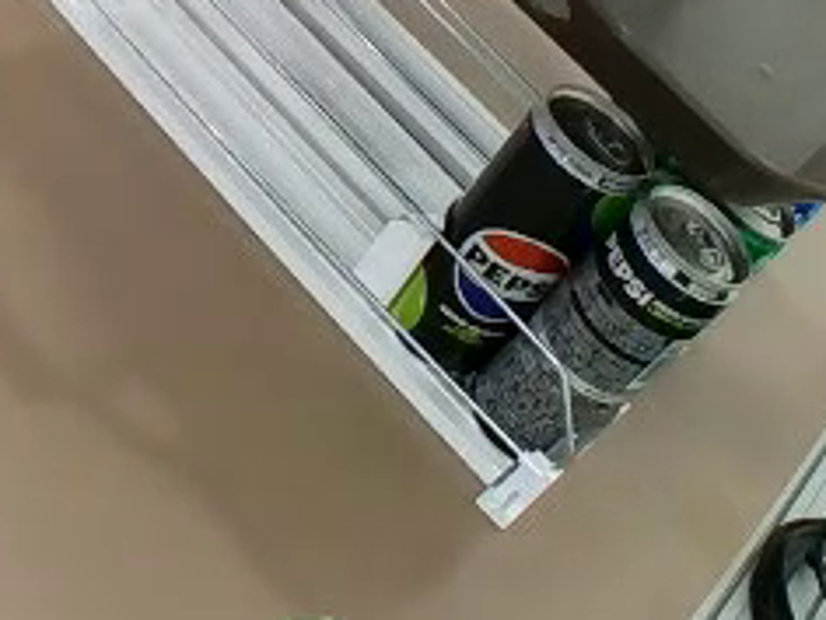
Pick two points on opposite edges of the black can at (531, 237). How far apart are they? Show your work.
Real size: about 5.1 cm
Endpoints: (474, 187), (566, 268)
Size in pixels = sqrt((566 - 474)^2 + (268 - 187)^2) = 123 px
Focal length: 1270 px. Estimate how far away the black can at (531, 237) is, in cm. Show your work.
Depth = focal length * real size / size in pixels = 1270 * 5.1 / 123 = 52.7 cm
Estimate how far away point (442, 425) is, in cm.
56.1
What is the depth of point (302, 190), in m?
0.611
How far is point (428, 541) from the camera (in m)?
0.518
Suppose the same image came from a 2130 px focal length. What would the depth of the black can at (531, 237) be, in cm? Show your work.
Depth = focal length * real size / size in pixels = 2130 * 5.1 / 123 = 88.3 cm
